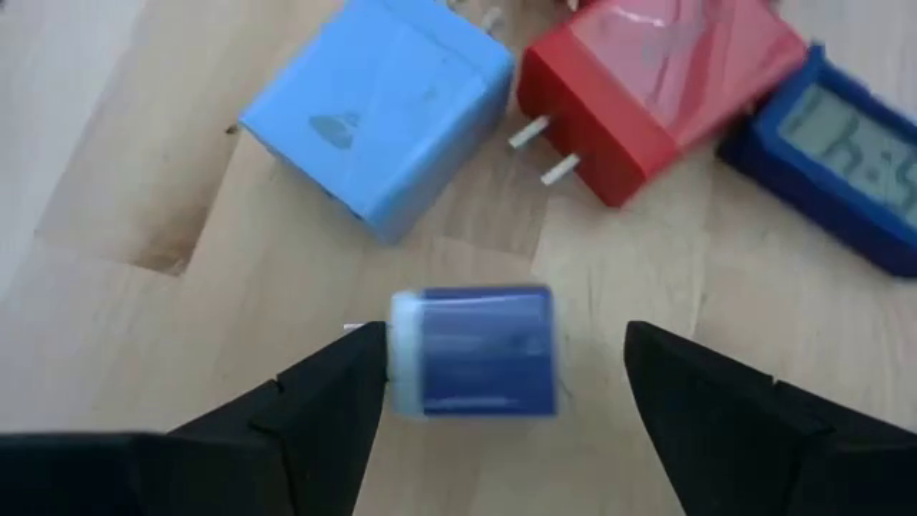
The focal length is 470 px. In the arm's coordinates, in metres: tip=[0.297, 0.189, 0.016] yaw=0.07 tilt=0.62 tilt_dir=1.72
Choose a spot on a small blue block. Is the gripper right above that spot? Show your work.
Small blue block: pixel (473, 351)
Going straight down, the gripper lands at: (505, 338)
Gap right in the image ≈ -0.007 m
Gap up in the image ≈ -0.004 m
Image right, in the arm's axes = (cos(yaw), sin(yaw)) = (cos(0.07), sin(0.07)) = (0.998, 0.070)
Image up, in the arm's axes = (-sin(yaw), cos(yaw)) = (-0.070, 0.998)
Move = gap right × image right + gap up × image up = -0.007 × (0.998, 0.070) + (-0.004) × (-0.070, 0.998) = (-0.007, -0.004) m
Goal = tip + move = (0.297, 0.189) + (-0.007, -0.004) = (0.290, 0.185) m
Length of the move = √((-0.007)² + (-0.004)²) = 0.008 m
Lined up (within 0.02 m)? 0.008 < 0.02, so yes
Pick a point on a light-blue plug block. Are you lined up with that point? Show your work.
Light-blue plug block: pixel (376, 106)
Going straight down, the gripper lands at: (505, 338)
Gap right in the image ≈ -0.028 m
Gap up in the image ≈ 0.051 m
Image right, in the arm's axes = (cos(yaw), sin(yaw)) = (cos(0.07), sin(0.07)) = (0.998, 0.070)
Image up, in the arm's axes = (-sin(yaw), cos(yaw)) = (-0.070, 0.998)
Move = gap right × image right + gap up × image up = -0.028 × (0.998, 0.070) + 0.051 × (-0.070, 0.998) = (-0.032, 0.049) m
Goal = tip + move = (0.297, 0.189) + (-0.032, 0.049) = (0.265, 0.238) m
Length of the move = √((-0.032)² + 0.049²) = 0.059 m
Lined up (within 0.02 m)? 0.059 ≥ 0.02, so no
